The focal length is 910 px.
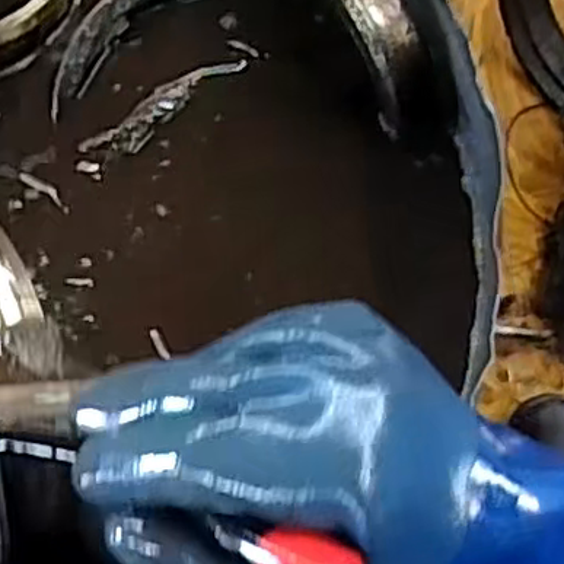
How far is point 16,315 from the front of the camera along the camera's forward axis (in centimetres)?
38.4

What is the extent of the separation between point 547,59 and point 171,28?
0.514 m

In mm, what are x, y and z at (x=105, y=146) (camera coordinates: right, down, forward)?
(-102, -78, 544)

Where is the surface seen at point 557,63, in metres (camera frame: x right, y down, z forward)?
(0.284, -0.225, 0.943)

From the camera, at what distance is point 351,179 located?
53.9 cm

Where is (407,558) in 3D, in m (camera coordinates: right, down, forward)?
(0.036, 0.079, 0.255)

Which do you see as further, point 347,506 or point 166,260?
point 166,260

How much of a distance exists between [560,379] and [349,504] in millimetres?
663

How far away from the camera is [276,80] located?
0.559 m

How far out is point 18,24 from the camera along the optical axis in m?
0.560

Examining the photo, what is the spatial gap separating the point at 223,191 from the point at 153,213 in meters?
0.042

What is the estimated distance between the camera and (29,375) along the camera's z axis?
0.365m

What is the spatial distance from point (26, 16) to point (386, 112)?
0.220m

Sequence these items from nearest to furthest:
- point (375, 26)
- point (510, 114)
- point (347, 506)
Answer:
point (347, 506), point (375, 26), point (510, 114)

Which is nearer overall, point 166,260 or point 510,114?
point 166,260

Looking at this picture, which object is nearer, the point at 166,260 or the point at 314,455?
the point at 314,455

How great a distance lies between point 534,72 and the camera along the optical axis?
0.946m

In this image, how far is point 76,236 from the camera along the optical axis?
0.532 m

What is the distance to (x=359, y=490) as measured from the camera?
250mm

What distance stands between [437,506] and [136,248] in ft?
1.027

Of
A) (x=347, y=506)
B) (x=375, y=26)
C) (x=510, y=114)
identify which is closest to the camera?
(x=347, y=506)

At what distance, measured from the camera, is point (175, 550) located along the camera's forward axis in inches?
10.62
